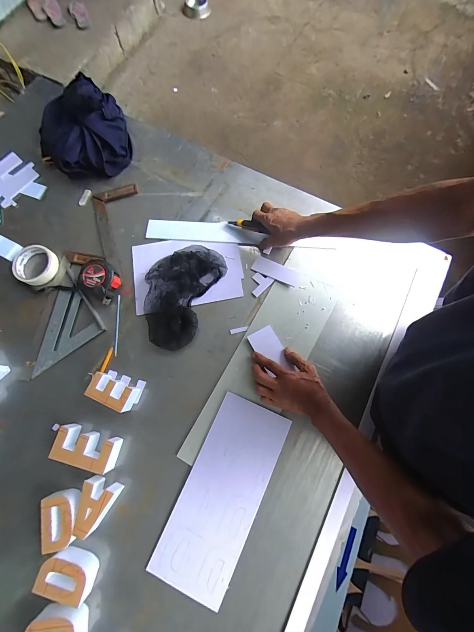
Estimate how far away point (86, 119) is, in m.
0.623
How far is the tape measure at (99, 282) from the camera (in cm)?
61.7
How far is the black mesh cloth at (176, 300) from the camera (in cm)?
60.9
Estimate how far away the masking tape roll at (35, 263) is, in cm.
63.7
